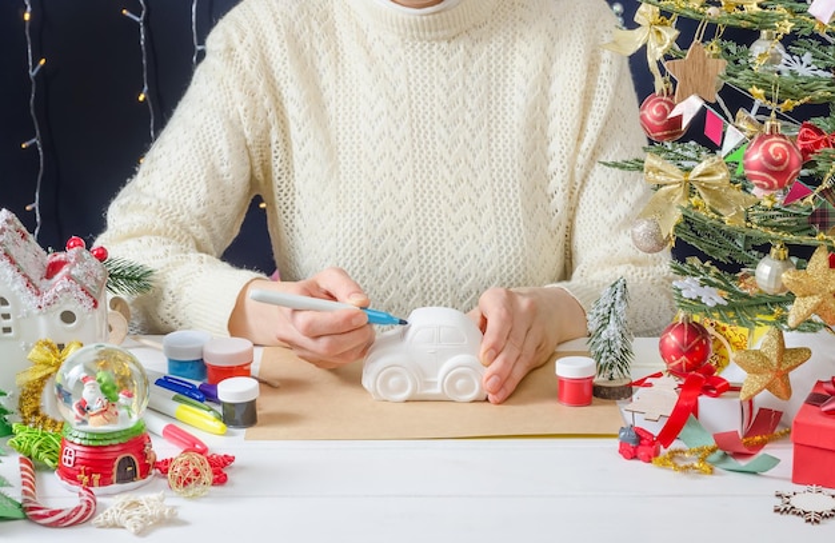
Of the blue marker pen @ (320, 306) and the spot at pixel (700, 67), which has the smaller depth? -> spot at pixel (700, 67)
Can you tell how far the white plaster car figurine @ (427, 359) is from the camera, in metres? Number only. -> 1.49
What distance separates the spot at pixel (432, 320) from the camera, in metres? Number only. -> 1.50
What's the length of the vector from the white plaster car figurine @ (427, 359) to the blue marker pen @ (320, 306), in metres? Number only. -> 0.12
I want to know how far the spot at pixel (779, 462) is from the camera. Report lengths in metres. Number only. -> 1.35
